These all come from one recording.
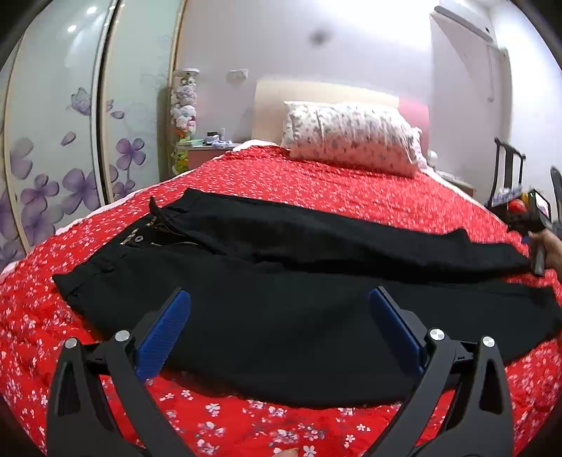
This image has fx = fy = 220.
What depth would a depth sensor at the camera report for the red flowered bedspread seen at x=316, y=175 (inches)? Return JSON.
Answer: {"estimate_in": 32.0}
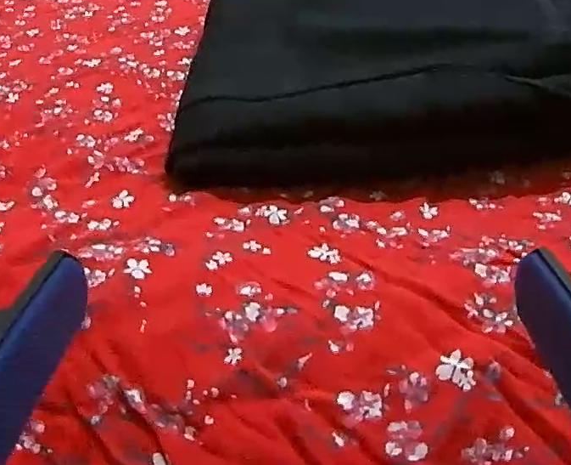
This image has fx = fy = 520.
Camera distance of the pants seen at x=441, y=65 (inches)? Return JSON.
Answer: {"estimate_in": 8.7}
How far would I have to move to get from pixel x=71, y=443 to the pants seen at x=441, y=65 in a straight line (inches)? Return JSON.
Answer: {"estimate_in": 8.2}
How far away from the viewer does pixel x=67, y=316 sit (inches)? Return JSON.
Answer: {"estimate_in": 4.2}
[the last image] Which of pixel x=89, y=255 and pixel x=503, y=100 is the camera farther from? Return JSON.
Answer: {"estimate": "pixel x=503, y=100"}
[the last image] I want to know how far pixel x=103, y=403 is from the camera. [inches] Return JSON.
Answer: {"estimate_in": 5.2}
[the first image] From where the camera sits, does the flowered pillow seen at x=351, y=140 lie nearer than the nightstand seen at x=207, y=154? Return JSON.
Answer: {"estimate": true}
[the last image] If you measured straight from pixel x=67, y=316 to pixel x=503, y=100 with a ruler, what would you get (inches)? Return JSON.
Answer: {"estimate_in": 7.4}
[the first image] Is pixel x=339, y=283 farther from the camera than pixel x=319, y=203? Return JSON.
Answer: {"estimate": false}
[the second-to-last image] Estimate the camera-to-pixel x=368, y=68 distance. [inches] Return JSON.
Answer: {"estimate_in": 52.5}
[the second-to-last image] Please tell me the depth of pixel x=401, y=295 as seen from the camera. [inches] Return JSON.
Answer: {"estimate_in": 8.7}
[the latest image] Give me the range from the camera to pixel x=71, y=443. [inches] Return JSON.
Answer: {"estimate_in": 4.9}
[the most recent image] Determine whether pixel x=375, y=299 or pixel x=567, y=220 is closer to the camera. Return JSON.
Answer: {"estimate": "pixel x=375, y=299"}
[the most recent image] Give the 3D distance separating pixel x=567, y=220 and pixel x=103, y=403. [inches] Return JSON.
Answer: {"estimate_in": 7.0}
